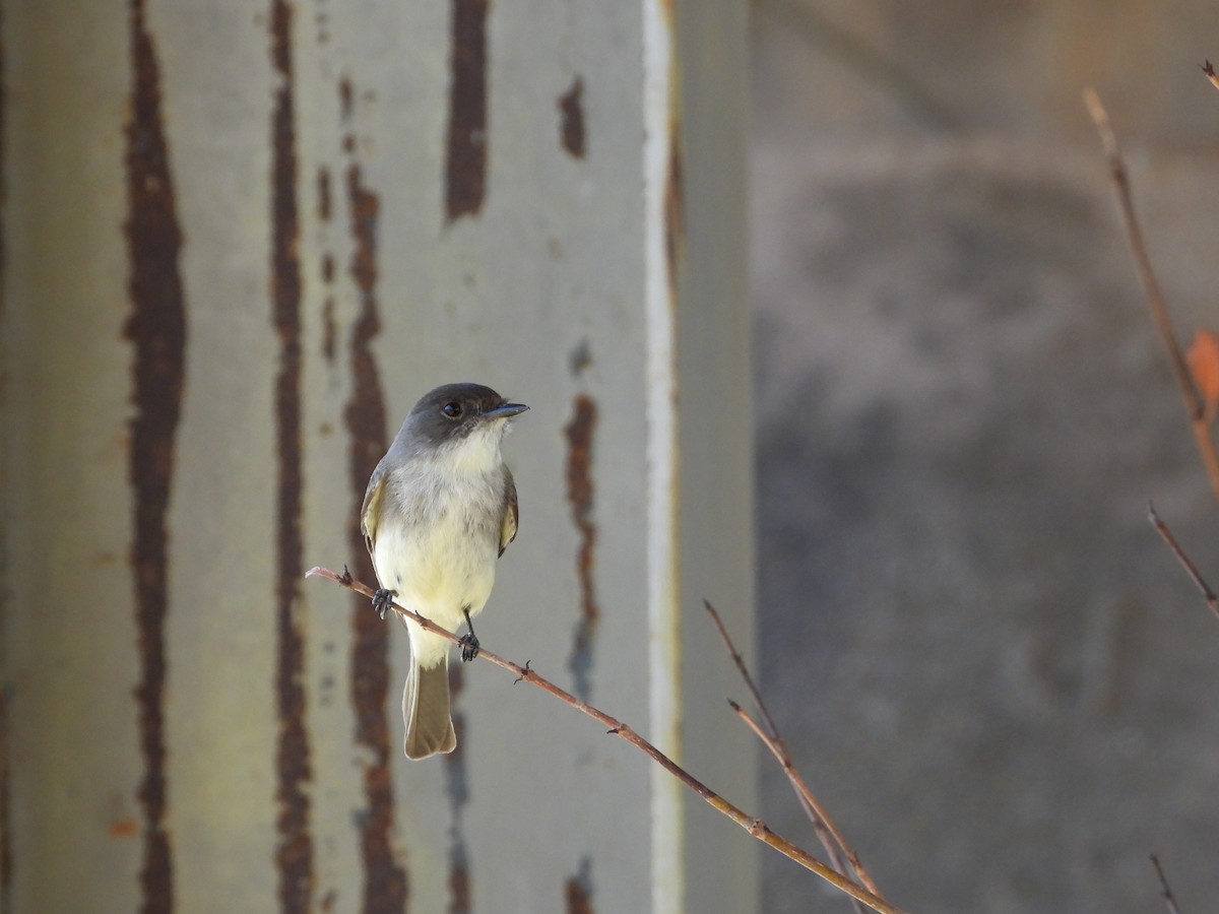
The straight-line distance between the eastern phoebe seen at (440, 537) and the surface at (34, 211) is 246 mm.
The distance from the surface at (679, 120) to the surface at (41, 693) is 370 mm.
From where the picture was taken, the eastern phoebe is about 839 mm away.
The image puts the surface at (679, 120) at a depth of 906 mm.
The estimated depth of the surface at (607, 555) from the camera is 924 mm.
